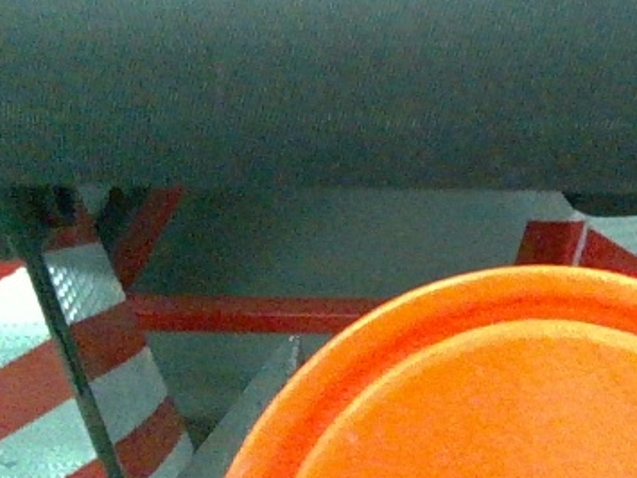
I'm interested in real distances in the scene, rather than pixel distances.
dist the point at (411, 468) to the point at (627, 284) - 2.6 centimeters
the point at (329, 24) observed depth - 20.8 centimeters
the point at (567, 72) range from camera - 19.8 centimeters
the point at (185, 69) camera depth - 22.0 centimeters
